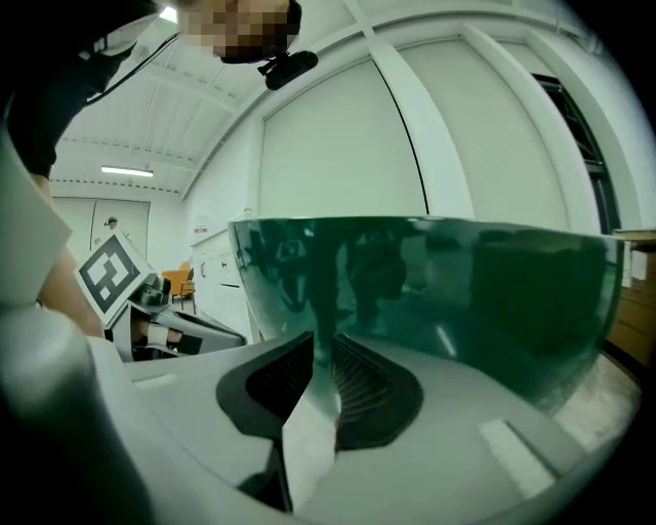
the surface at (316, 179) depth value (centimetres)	118.7
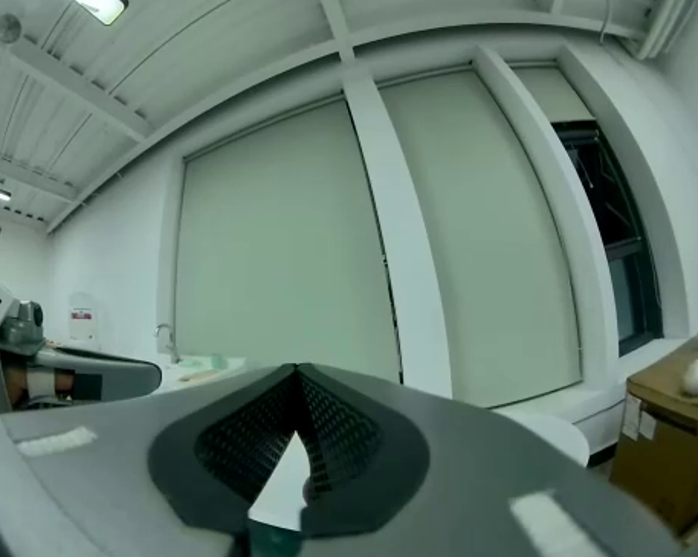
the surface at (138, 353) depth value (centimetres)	124.5
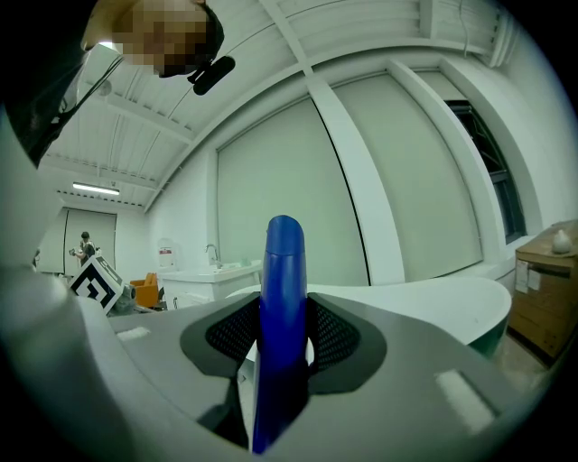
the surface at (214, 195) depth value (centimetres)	163.0
